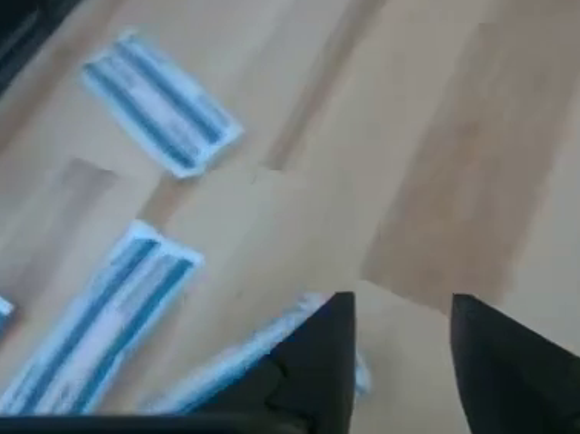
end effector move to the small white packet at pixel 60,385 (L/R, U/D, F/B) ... left by 11 cm, down by 5 cm, forward by 4 cm
